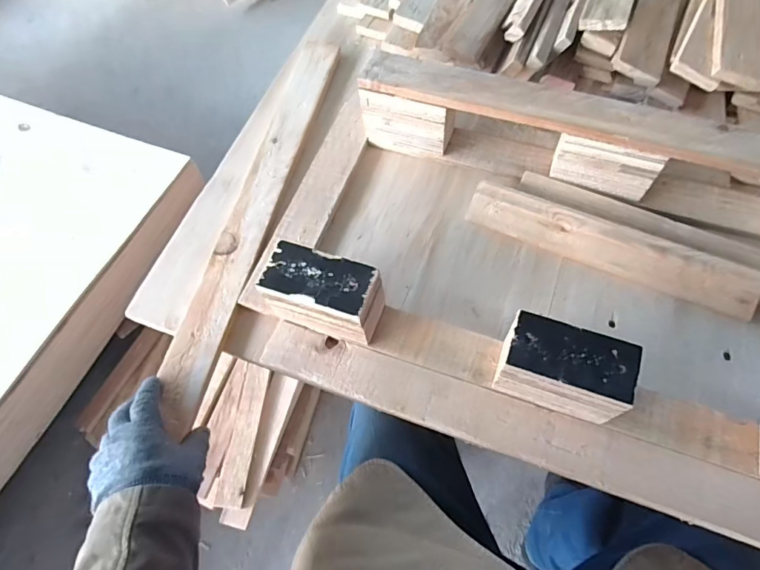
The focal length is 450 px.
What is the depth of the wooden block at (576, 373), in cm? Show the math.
Endpoints: (501, 349), (635, 391)
Actual size ≈ 14.3 cm
Size in the image = √((635 - 501)² + (391 - 349)²) = 140 px
Depth = focal length × actual size / size in the image = 450 × 14.3 / 140 = 46.0 cm
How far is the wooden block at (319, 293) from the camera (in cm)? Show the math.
Endpoints: (262, 271), (383, 311)
Actual size ≈ 14.4 cm
Size in the image = √((383 - 262)² + (311 - 271)²) = 127 px
Depth = focal length × actual size / size in the image = 450 × 14.4 / 127 = 51.0 cm
